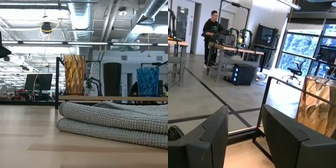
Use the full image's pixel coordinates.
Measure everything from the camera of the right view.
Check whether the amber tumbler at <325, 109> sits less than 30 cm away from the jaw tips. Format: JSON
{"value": true}
